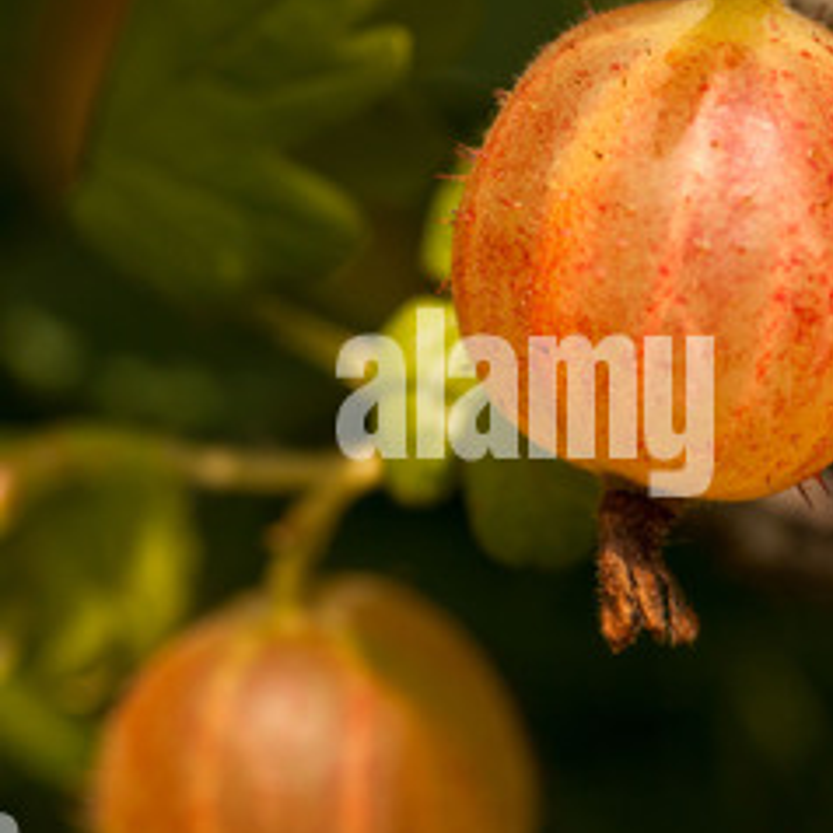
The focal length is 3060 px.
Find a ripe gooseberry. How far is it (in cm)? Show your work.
Position in the image: (705, 218)
Edges: (621, 15), (810, 470)
Span in pixels = sqrt((810 - 621)**2 + (470 - 15)**2) = 493 px
Physical span ~ 1.9 cm
Depth = focal length * physical span / span in pixels = 3060 * 1.9 / 493 = 11.8 cm
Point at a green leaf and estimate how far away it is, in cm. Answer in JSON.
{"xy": [246, 57], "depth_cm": 16.1}
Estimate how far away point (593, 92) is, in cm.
11.8
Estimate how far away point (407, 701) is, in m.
0.17
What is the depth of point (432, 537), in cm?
20.6
